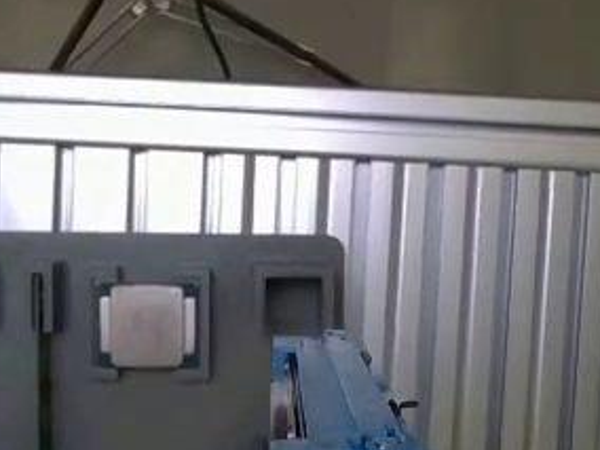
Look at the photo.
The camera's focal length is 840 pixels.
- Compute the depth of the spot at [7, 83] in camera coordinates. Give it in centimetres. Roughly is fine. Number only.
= 44
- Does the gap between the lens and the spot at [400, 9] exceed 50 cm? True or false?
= True
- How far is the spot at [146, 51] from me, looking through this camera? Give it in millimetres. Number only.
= 1219
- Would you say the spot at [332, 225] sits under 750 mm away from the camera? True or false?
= True
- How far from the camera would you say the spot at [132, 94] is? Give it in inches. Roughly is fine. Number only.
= 18
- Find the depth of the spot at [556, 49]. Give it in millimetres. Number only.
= 1301
